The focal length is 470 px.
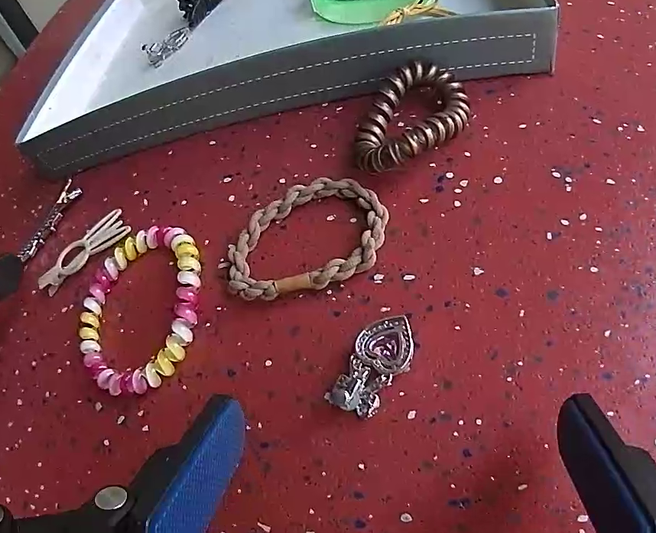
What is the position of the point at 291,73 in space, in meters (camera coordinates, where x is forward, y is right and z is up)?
(0.193, -0.018, 0.084)

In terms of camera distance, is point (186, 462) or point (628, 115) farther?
point (628, 115)

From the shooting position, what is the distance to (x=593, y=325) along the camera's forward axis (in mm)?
130

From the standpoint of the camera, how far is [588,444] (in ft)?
0.276

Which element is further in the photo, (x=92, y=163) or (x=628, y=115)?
(x=92, y=163)

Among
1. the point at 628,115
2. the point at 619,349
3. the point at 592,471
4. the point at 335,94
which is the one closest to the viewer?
the point at 592,471

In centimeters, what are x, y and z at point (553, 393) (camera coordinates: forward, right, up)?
(12.4, 6.6, -3.8)

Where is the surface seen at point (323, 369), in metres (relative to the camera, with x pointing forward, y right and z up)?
(0.149, -0.002, -0.033)

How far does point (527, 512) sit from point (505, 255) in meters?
0.084

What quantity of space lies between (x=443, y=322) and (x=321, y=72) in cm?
12.0

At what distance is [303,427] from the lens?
0.465 ft

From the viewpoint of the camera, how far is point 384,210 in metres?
0.165

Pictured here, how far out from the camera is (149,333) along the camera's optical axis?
0.176 meters

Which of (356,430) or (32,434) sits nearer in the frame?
(356,430)

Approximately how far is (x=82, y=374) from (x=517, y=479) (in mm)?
170

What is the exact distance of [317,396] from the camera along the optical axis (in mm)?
145

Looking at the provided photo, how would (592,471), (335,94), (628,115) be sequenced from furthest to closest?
1. (335,94)
2. (628,115)
3. (592,471)

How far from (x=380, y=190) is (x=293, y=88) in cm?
6.7

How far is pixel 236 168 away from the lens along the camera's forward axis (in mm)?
206

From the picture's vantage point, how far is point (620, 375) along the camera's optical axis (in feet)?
0.393

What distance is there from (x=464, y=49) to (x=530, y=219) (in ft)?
0.268

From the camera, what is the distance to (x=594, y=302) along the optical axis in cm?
13.3

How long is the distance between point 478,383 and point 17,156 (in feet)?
1.135
